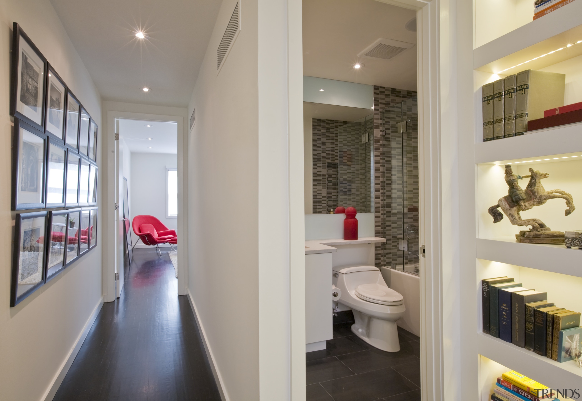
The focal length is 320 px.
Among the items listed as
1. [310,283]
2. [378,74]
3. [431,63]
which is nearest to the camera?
[431,63]

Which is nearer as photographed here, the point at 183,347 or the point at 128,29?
the point at 128,29

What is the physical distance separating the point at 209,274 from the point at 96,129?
2199 mm

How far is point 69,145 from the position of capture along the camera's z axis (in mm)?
2322

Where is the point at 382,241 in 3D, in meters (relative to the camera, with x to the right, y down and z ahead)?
(0.94, 0.42, 3.25)

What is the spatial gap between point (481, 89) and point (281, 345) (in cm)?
148

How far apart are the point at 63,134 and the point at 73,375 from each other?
170cm

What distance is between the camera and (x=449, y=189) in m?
1.55

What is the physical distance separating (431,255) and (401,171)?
5.73ft

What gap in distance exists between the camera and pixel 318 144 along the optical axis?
10.6 ft

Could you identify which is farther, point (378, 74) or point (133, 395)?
point (378, 74)

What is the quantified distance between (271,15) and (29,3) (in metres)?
1.39

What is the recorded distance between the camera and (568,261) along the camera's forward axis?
1.16 m

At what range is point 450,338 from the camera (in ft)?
5.04

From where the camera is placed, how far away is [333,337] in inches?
113

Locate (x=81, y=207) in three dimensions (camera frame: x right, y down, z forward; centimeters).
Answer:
(-177, 6, 268)

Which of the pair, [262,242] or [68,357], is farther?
[68,357]

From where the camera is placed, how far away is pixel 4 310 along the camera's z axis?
1.35 meters

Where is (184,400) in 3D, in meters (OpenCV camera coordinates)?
(-0.67, 1.26, 2.00)

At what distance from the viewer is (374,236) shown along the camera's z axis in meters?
3.41

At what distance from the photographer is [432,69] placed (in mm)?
1583

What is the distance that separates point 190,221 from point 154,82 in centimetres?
163

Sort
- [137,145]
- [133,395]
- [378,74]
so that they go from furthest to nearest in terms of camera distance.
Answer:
[137,145] → [378,74] → [133,395]
